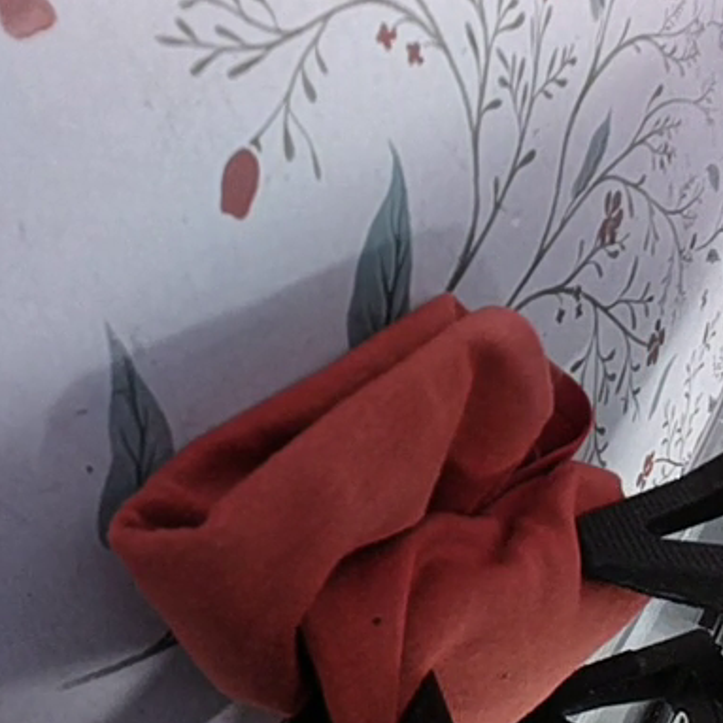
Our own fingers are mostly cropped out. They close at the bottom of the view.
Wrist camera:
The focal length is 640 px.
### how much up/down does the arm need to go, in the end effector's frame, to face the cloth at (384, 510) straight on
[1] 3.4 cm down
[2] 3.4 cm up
[2] 3.4 cm up

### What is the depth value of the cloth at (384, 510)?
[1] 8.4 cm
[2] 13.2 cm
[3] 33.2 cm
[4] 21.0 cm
[1] 8.4 cm

